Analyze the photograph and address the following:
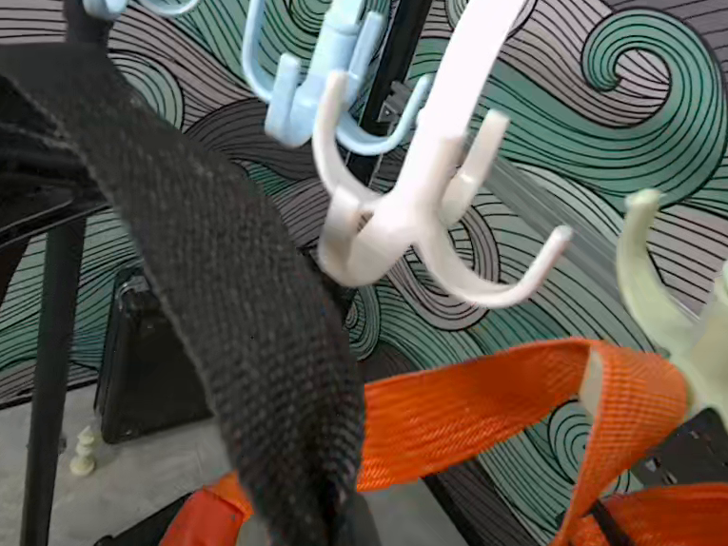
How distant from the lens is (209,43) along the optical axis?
2.266 ft

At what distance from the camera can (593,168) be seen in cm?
68.5

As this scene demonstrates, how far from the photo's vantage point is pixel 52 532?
67.9 cm

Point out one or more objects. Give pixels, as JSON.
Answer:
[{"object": "white hook", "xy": [430, 194]}]

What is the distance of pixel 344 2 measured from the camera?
7.87 inches

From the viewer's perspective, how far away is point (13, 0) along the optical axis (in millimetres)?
535

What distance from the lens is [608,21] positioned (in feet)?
2.107

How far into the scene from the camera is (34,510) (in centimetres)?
51.4

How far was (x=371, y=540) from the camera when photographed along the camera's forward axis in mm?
90
